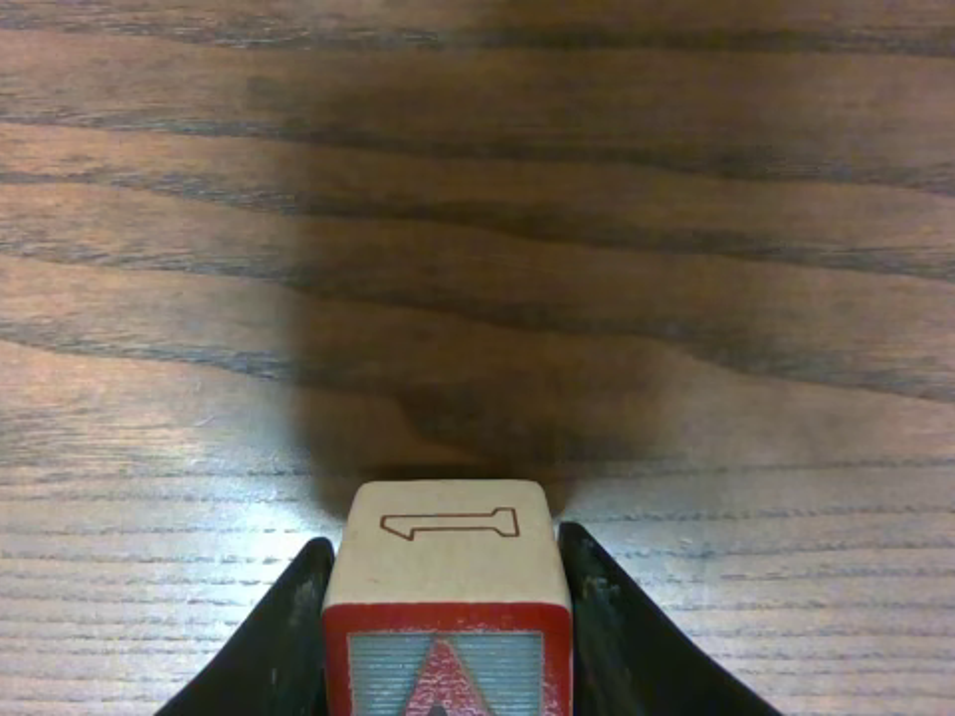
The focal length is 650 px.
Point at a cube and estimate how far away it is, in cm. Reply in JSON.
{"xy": [448, 597], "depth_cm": 7.7}
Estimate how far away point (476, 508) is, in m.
0.095
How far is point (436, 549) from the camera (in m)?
0.086
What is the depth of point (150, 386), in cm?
10.5
